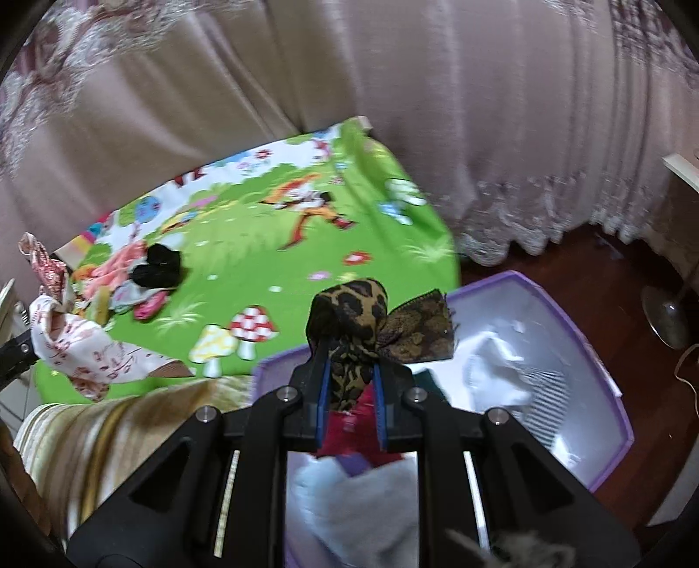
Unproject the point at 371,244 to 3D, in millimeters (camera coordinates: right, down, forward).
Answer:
(24, -36, 349)

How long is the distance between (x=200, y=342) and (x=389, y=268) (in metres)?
0.243

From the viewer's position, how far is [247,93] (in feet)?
1.732

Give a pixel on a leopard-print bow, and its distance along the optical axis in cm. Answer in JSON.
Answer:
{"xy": [371, 320], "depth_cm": 10.1}

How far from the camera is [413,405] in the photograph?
0.073 meters

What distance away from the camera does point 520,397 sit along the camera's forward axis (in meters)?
0.213

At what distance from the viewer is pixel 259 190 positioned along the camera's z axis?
0.568 meters

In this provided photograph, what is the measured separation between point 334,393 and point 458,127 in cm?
74.2

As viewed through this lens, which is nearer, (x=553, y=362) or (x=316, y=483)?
(x=316, y=483)

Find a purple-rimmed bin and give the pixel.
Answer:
[602,375]

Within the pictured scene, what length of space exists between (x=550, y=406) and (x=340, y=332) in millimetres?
249

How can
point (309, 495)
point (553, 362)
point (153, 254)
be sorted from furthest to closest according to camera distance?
1. point (153, 254)
2. point (553, 362)
3. point (309, 495)

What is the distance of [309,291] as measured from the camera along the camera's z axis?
30.8 cm

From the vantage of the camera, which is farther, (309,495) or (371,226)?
(371,226)

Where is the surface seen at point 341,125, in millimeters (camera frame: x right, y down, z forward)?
(-26, -336, 552)

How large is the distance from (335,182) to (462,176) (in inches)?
17.90

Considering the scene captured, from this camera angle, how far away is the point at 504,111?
1.839 ft

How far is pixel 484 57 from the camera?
1.505 feet

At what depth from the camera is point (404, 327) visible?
101 mm
